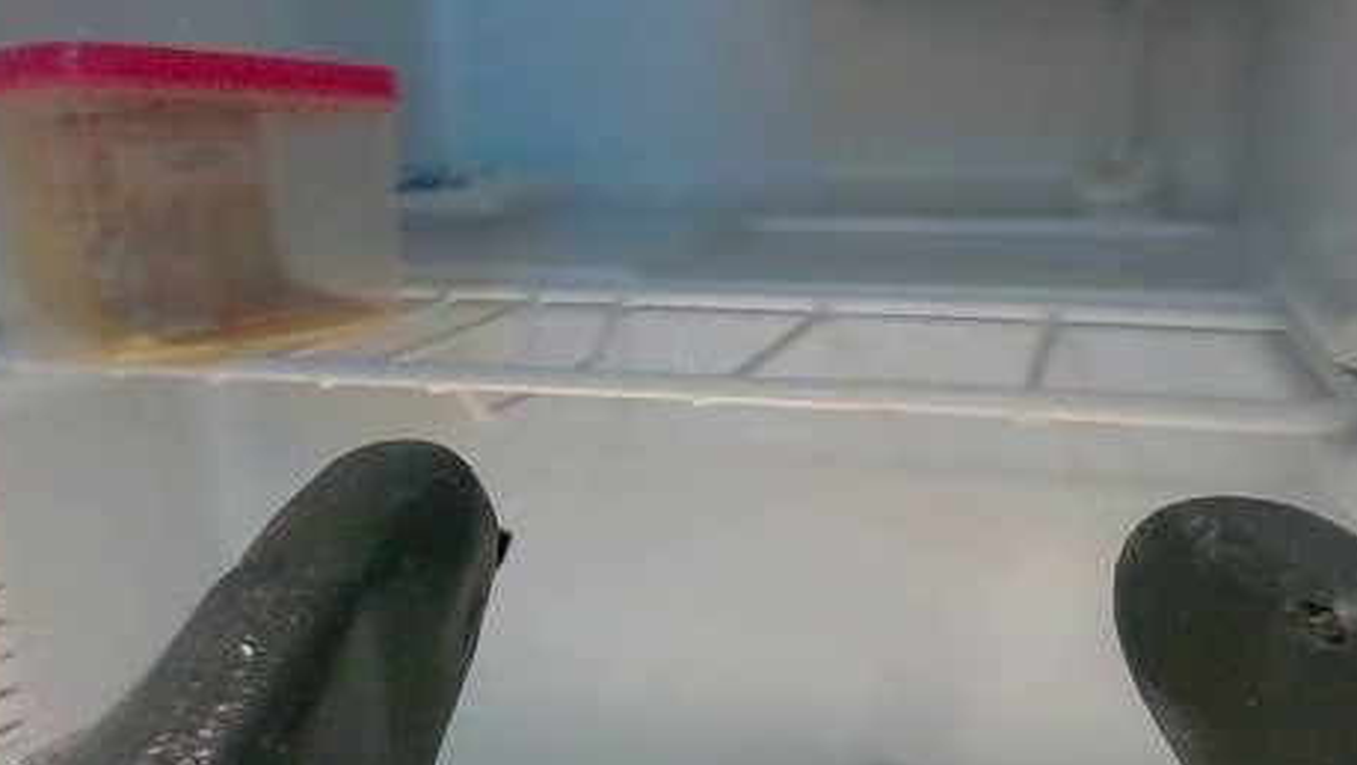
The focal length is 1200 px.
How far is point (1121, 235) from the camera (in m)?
0.391
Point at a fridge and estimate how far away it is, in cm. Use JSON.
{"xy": [1002, 146], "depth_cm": 42.6}
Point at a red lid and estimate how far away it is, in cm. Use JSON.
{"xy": [28, 66], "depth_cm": 25.4}
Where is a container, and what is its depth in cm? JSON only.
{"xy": [194, 200], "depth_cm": 26.8}
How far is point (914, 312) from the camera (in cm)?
31.5
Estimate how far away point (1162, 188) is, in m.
0.406
